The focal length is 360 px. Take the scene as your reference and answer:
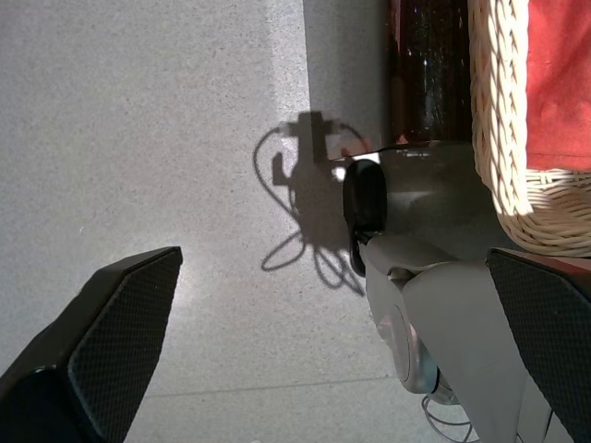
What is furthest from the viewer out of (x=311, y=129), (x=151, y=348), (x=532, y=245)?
(x=311, y=129)

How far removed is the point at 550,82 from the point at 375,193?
0.32m

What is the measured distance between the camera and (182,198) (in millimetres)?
629

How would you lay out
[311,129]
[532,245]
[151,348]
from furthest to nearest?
[311,129], [532,245], [151,348]

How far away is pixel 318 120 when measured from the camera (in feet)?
1.90

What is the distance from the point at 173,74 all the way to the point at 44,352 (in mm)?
632

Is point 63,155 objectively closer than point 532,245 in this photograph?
No

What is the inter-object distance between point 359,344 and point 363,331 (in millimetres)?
24

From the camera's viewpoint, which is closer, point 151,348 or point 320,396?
point 151,348

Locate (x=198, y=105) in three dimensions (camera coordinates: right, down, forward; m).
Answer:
(-0.160, -0.202, 0.607)

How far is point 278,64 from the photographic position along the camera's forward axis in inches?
22.91

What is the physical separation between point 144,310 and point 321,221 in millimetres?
524

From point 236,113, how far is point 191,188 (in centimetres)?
15.0

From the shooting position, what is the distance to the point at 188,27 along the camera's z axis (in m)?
0.60

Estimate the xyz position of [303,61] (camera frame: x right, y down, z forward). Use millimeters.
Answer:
(16, -263, 575)

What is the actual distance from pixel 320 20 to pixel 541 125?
409 mm

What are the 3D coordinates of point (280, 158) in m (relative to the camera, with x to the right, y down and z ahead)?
(-0.021, -0.112, 0.599)

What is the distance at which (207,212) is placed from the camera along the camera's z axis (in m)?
0.63

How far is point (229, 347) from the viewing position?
0.65 m

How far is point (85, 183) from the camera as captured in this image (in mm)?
651

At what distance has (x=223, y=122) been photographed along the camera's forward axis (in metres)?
0.60

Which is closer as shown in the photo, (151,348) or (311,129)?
(151,348)

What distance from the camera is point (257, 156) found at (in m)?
0.60
